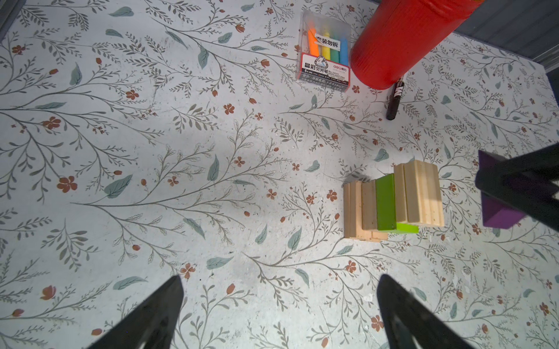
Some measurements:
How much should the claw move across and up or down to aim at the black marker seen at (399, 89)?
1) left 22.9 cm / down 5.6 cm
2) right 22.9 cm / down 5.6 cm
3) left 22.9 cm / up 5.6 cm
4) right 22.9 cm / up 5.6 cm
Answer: 4) right 22.9 cm / up 5.6 cm
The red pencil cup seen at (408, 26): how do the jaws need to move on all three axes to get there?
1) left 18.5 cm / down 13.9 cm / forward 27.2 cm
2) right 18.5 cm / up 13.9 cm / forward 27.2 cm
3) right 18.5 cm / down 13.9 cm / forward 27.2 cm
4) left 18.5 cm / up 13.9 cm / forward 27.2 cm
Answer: 2) right 18.5 cm / up 13.9 cm / forward 27.2 cm
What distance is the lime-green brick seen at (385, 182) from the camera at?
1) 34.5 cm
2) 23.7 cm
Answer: 2) 23.7 cm
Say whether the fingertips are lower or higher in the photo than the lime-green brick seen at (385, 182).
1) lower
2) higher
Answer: 1) lower
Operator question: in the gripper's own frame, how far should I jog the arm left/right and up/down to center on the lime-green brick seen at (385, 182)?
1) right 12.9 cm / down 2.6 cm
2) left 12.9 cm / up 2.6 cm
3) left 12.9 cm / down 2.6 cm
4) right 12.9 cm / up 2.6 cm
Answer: 1) right 12.9 cm / down 2.6 cm
